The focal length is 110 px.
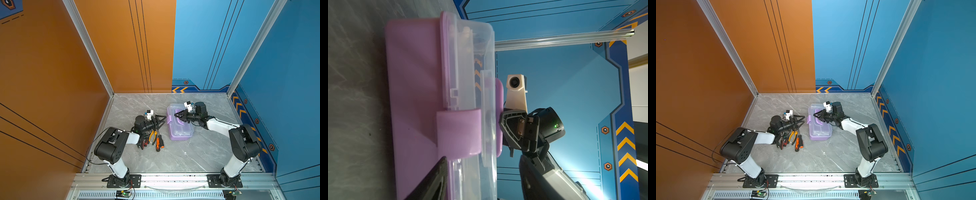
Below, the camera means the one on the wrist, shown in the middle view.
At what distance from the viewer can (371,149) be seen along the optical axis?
0.138 meters

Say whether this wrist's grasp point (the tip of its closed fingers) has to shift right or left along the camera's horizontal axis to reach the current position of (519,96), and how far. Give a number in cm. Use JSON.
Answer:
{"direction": "right", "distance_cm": 7.7}

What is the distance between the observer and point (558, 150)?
0.705 m

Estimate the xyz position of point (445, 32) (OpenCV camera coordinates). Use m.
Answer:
(-0.036, -0.057, 0.104)

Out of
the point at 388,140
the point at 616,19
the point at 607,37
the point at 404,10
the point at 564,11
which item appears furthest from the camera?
the point at 607,37

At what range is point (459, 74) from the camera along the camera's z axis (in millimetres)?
115

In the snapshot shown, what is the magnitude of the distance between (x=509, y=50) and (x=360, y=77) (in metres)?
0.768

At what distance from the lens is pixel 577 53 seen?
2.333 feet

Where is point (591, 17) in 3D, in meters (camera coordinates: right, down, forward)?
(0.537, -0.375, 0.562)

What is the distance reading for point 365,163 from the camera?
0.132 meters

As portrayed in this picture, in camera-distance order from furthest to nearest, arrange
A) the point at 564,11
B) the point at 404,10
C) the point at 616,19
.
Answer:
the point at 616,19, the point at 564,11, the point at 404,10

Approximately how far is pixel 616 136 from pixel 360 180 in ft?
3.510

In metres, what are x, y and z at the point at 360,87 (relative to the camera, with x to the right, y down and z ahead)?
(-0.142, -0.011, 0.129)

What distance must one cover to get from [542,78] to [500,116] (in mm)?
683

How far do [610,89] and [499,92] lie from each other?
2.927 feet

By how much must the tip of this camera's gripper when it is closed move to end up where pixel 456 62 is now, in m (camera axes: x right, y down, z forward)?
(-0.026, -0.084, 0.018)

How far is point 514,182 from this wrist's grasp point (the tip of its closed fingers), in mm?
821

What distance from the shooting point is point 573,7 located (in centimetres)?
49.9

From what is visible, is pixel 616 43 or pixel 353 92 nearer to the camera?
pixel 353 92

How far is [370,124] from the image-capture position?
0.452ft

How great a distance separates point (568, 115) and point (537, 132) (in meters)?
0.657

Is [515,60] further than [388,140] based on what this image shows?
Yes

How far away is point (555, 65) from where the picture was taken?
0.728m

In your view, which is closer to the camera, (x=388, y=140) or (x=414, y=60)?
(x=414, y=60)

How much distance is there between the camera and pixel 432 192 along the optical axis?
6.7cm

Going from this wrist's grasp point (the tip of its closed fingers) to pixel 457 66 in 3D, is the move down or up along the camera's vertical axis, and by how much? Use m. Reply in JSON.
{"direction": "up", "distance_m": 0.081}

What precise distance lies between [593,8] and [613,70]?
0.401 metres
